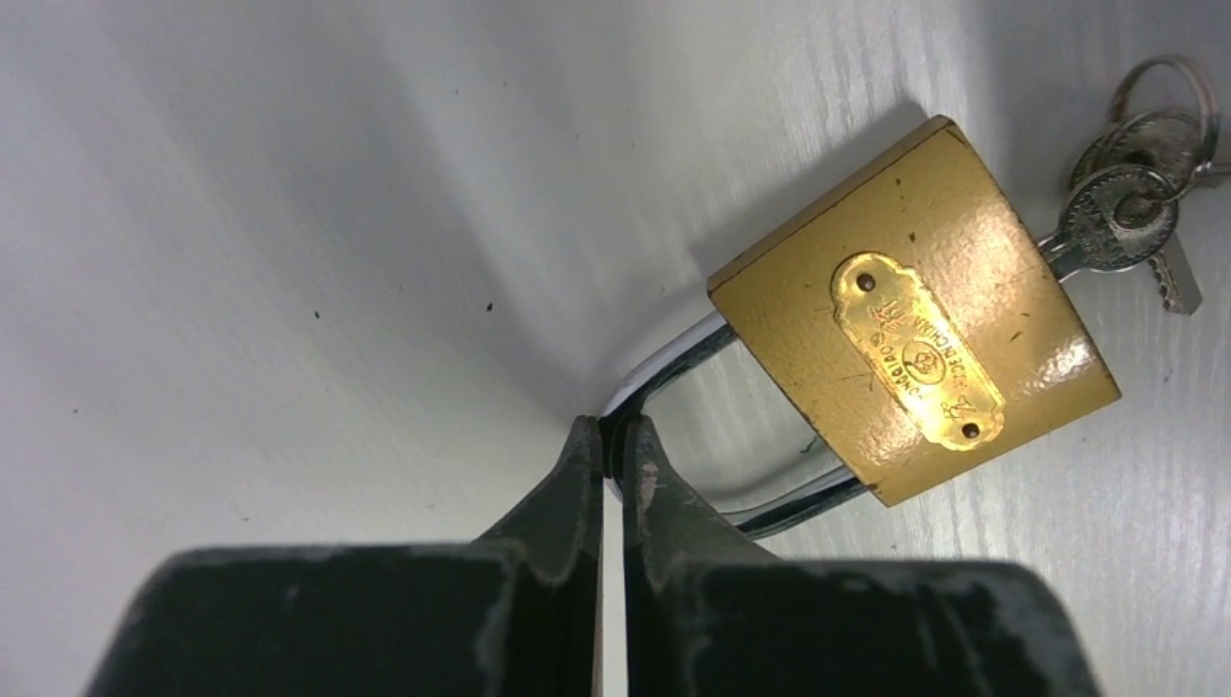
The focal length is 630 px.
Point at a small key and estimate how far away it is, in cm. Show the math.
Location: (1121, 217)
Endpoints: (1084, 180), (1133, 266)
Span in pixels = sqrt((1133 - 1084)**2 + (266 - 180)**2) = 99 px
Physical span ~ 1.9 cm
Distance from the camera = focal length * physical span / span in pixels = 630 * 1.9 / 99 = 12.1 cm
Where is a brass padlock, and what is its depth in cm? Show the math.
Location: (899, 312)
Endpoints: (798, 409), (1037, 250)
Span in pixels = sqrt((1037 - 798)**2 + (409 - 250)**2) = 287 px
Physical span ~ 4.9 cm
Distance from the camera = focal length * physical span / span in pixels = 630 * 4.9 / 287 = 10.8 cm
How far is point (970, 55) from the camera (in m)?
0.107
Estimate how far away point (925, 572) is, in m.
0.033
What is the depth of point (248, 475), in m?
0.171
